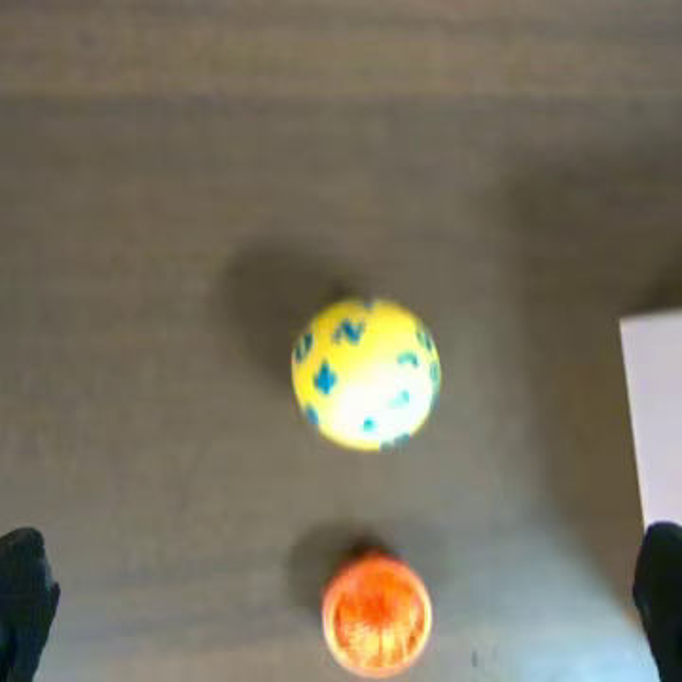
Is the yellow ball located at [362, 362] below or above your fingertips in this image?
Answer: Above
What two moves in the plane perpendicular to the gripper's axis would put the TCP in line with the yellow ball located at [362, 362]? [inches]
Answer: Right 0.2 in / down 1.8 in
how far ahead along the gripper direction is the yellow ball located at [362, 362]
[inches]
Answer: 6.0 in
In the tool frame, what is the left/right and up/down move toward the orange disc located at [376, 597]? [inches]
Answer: Right 0.5 in / down 6.3 in
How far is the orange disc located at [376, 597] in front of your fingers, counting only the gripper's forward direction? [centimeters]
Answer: 13.4 cm
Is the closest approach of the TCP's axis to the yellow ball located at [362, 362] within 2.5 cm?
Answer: No
